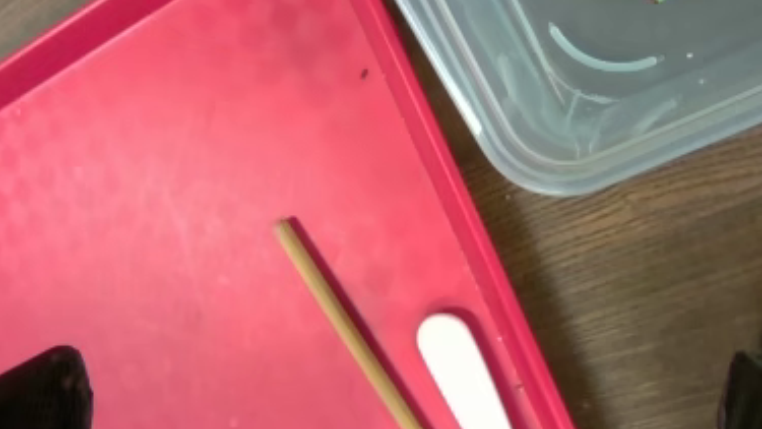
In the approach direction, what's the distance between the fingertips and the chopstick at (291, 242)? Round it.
17 centimetres

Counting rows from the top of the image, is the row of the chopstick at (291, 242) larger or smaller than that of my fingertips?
smaller

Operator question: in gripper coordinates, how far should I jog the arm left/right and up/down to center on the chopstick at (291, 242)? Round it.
5 centimetres left, 9 centimetres down

